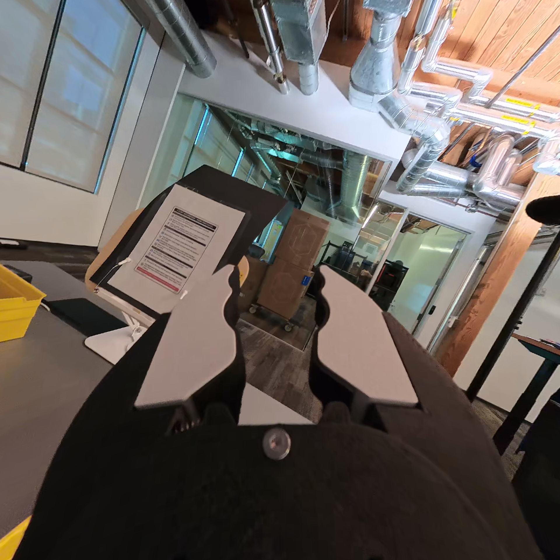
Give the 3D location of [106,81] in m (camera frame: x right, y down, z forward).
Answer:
(-1.980, -2.259, 2.674)

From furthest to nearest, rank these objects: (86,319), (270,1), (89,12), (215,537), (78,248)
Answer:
(78,248) > (89,12) > (270,1) > (86,319) > (215,537)

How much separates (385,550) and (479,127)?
4.302 metres

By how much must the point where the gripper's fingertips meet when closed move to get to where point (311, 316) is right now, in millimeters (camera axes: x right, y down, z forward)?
(568, 662, 4058)

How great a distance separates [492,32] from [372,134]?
1120mm

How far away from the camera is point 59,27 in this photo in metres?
2.181

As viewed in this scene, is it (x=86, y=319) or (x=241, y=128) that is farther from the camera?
(x=241, y=128)

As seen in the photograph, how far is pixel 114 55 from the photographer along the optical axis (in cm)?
264.0

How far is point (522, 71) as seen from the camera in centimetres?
174.4

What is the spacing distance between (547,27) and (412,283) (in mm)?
3277

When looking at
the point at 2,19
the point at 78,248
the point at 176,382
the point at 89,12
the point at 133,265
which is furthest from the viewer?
the point at 78,248

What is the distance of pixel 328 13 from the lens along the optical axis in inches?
93.39

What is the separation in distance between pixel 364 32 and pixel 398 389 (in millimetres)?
3642

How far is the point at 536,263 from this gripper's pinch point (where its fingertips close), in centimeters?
539.3

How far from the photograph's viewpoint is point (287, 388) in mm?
2027

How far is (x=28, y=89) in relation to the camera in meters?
2.167

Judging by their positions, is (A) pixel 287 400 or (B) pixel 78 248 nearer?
(A) pixel 287 400

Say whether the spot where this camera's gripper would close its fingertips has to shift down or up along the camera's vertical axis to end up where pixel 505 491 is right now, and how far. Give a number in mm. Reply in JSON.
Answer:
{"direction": "down", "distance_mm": 49}

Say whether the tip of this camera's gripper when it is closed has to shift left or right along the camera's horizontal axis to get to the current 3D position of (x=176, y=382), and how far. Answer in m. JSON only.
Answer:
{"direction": "left", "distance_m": 0.028}

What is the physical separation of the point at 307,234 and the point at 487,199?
200.2cm

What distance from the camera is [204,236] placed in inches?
21.00

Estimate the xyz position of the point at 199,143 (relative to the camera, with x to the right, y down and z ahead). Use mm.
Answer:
(-1488, -2517, 4319)

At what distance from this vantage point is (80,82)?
8.123ft

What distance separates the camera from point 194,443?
0.165ft

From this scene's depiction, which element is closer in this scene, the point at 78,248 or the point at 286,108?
the point at 286,108

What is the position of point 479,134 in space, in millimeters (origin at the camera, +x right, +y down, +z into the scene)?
(2595, -1890, 3054)

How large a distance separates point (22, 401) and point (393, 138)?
315.1 cm
